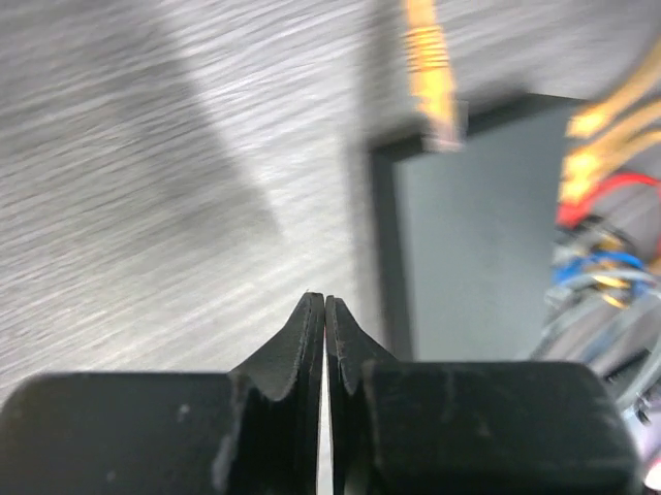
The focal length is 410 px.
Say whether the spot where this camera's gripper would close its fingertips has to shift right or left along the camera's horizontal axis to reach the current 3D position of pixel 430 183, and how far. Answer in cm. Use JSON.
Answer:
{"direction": "right", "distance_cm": 4.4}

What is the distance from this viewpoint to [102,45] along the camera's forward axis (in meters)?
0.121

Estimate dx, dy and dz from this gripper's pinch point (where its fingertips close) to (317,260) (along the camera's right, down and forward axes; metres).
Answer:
(-0.003, -0.013, 0.047)

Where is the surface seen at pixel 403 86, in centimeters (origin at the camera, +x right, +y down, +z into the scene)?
(3.0, -6.9, 17.1)

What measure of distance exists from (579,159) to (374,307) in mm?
143

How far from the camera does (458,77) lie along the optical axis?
0.593ft

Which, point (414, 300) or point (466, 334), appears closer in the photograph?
point (414, 300)

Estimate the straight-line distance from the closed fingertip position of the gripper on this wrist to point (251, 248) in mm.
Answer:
46

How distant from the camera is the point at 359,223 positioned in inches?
7.72

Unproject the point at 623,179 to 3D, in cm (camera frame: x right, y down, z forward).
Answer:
(19.5, -4.7, 26.9)

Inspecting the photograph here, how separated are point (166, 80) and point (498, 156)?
137 mm

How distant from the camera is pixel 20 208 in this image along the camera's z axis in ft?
0.431

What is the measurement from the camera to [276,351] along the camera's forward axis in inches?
3.62

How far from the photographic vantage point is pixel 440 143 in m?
0.164

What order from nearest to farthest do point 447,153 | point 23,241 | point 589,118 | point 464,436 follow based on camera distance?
point 464,436, point 23,241, point 447,153, point 589,118

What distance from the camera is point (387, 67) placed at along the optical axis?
0.537 ft

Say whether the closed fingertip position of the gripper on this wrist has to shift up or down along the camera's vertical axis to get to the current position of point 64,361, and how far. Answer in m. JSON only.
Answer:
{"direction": "down", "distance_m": 0.027}

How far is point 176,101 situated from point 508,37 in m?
0.148

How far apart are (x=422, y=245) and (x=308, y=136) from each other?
0.070 metres

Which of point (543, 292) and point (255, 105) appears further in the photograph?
point (543, 292)

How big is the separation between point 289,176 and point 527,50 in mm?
129

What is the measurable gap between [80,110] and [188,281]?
0.075m

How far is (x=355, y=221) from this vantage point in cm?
19.5

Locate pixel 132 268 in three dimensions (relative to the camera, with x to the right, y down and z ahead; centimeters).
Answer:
(-7.8, 0.7, 15.8)

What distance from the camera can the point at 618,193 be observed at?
0.285 metres

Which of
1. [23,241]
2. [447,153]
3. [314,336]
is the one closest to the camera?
[314,336]

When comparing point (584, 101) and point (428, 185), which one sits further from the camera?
point (584, 101)
